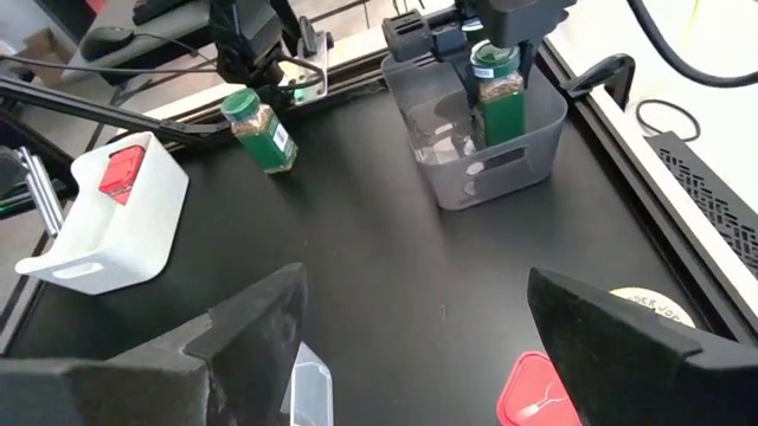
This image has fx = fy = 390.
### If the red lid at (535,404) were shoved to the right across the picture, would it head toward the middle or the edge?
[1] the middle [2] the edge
2

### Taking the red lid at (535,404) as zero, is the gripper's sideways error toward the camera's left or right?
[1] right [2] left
2

